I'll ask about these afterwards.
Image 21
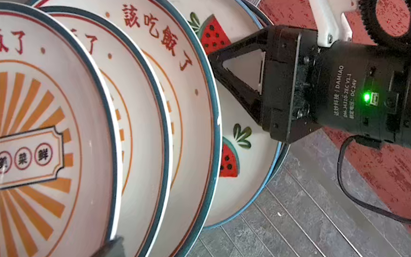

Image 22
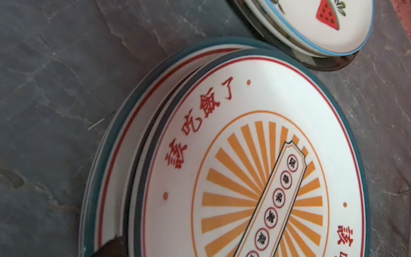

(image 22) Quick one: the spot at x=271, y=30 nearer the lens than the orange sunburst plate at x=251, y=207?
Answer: No
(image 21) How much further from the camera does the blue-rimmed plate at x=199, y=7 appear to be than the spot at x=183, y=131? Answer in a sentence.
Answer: Seen from the camera, the blue-rimmed plate at x=199, y=7 lies further off than the spot at x=183, y=131 by about 7.2 centimeters.
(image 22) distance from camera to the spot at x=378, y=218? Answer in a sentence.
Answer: Seen from the camera, the spot at x=378, y=218 lies at a depth of 31.6 centimeters.
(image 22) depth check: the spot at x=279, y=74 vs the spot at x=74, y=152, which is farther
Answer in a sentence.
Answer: Given the spot at x=279, y=74 and the spot at x=74, y=152, the farther one from the lens is the spot at x=279, y=74.
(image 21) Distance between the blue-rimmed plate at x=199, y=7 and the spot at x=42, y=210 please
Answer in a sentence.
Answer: distance from the blue-rimmed plate at x=199, y=7 to the spot at x=42, y=210 is roughly 17.3 centimeters
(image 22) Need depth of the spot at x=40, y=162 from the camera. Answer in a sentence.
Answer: The estimated depth of the spot at x=40, y=162 from the camera is 17.7 centimeters.
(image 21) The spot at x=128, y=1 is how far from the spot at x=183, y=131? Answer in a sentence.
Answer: As the crow flies, the spot at x=183, y=131 to the spot at x=128, y=1 is 8.9 centimeters.
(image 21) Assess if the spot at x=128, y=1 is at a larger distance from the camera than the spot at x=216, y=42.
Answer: No
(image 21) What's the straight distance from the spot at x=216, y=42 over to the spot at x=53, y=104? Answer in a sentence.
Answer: The Euclidean distance from the spot at x=216, y=42 to the spot at x=53, y=104 measures 13.3 centimeters.
